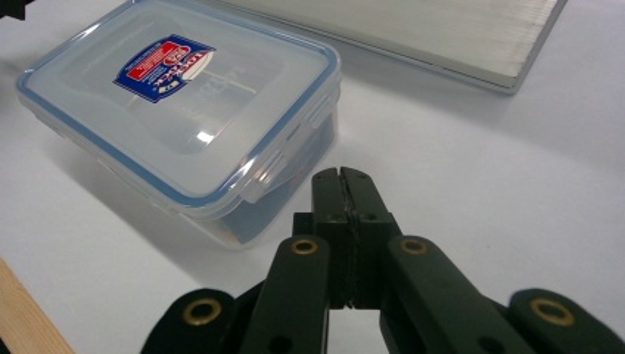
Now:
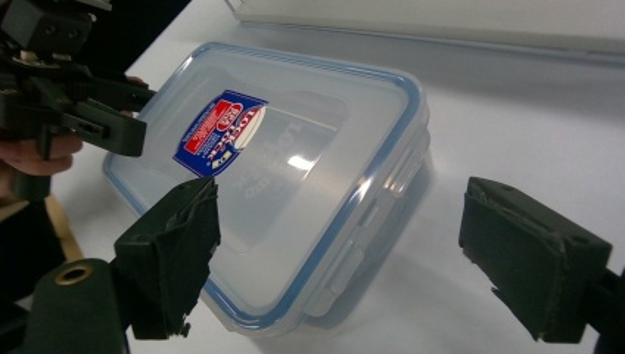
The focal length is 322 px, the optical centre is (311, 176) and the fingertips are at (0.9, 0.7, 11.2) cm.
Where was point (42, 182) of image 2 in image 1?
out of view
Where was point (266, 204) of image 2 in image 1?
[210, 120]
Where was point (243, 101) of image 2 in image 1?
[191, 45]
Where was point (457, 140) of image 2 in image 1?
[356, 113]
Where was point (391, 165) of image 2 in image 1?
[311, 105]
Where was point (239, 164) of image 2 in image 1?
[186, 92]
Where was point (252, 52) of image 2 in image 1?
[198, 9]
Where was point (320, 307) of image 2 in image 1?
[252, 196]
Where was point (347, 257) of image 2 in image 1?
[274, 162]
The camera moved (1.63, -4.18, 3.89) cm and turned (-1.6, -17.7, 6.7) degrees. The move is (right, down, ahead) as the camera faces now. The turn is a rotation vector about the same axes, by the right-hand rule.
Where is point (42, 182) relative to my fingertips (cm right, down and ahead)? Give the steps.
Match in image 1: out of view, so can't triangulate
Estimated depth: about 24.9 cm
Right of the camera: about -21.1 cm
Down from the camera: about 0.4 cm
Offset = (right, down, depth) - fingertips = (-21.1, 0.4, 24.9) - (0.9, 0.7, 11.2) = (-22.0, -0.3, 13.7) cm
If I closed now, would that point be between the fingertips? no
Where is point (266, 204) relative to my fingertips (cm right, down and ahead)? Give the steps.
Match in image 1: (210, 120)
Lens distortion: small
Corrected for the turn = (210, 120) rotated by (1.6, 17.7, -6.7) degrees = (306, 120)
Disparity in y = 120 - 204 = -84 px
Pixels from centre = 120 - 176 = -56 px
Depth = (focal length * move down - pixels from centre * move ahead) / disparity = (322 * (-4.18) - (-56) * 3.89) / (-84) = (-1345.96 - (-217.84)) / (-84) = -1128.12 / (-84) = 13.4 cm
Right of the camera = (x - centre x) * depth / focal length = (266 - 311) * 13.4 / 322 = -1.9 cm
Down from the camera = (y - centre y) * depth / focal length = (204 - 176) * 13.4 / 322 = 1.2 cm
Offset = (right, down, depth) - fingertips = (-1.9, 1.2, 13.4) - (0.9, 0.7, 11.2) = (-2.8, 0.5, 2.2) cm
If I closed now, would that point be between the fingertips? no
